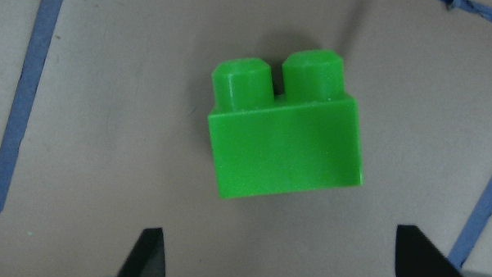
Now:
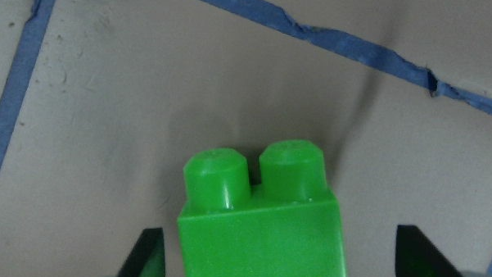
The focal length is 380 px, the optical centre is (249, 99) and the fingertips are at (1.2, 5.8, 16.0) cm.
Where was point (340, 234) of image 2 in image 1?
[358, 130]
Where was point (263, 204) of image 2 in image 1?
[286, 104]
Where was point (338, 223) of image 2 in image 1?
[356, 120]
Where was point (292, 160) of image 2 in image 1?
[313, 62]
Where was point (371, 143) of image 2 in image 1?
[387, 56]
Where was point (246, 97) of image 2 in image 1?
[269, 11]
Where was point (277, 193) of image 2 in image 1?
[298, 94]
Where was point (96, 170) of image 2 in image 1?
[128, 81]
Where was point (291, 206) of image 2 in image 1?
[312, 105]
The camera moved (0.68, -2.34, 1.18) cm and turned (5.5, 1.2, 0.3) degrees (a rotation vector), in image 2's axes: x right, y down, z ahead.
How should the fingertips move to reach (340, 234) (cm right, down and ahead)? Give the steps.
Same point in image 1: (358, 130)
Lens distortion: small
Corrected for the turn = (358, 130) rotated by (-5.5, -1.2, -0.3) degrees = (351, 166)
Shift in y = 166 − 234 = -68 px
Pixels from centre = 166 − 99 = 67 px
Depth = (focal length × move down − pixels from centre × move ahead) / shift = (380 × (-2.34) − 67 × 1.18) / (-68) = (-889.2 − 79.06) / (-68) = -968.26 / (-68) = 14.2 cm
Right of the camera = (x − centre x) × depth / focal length = (340 − 249) × 14.2 / 380 = 3.4 cm
Down from the camera = (y − centre y) × depth / focal length = (234 − 99) × 14.2 / 380 = 5.0 cm
From the fingertips = (right, down, depth) − fingertips = (3.4, 5.0, 14.2) − (1.2, 5.8, 16.0) = (2.2, -0.8, -1.8) cm
Between the fingers? maybe
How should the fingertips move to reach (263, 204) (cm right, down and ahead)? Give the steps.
Same point in image 1: (286, 104)
Lens distortion: small
Corrected for the turn = (286, 104) rotated by (-5.5, -1.2, -0.3) degrees = (278, 140)
Shift in y = 140 − 204 = -64 px
Pixels from centre = 140 − 99 = 41 px
Depth = (focal length × move down − pixels from centre × move ahead) / shift = (380 × (-2.34) − 41 × 1.18) / (-64) = (-889.2 − 48.38) / (-64) = -937.58 / (-64) = 14.6 cm
Right of the camera = (x − centre x) × depth / focal length = (263 − 249) × 14.6 / 380 = 0.5 cm
Down from the camera = (y − centre y) × depth / focal length = (204 − 99) × 14.6 / 380 = 4.0 cm
From the fingertips = (right, down, depth) − fingertips = (0.5, 4.0, 14.6) − (1.2, 5.8, 16.0) = (-0.7, -1.8, -1.4) cm
Between the fingers? no
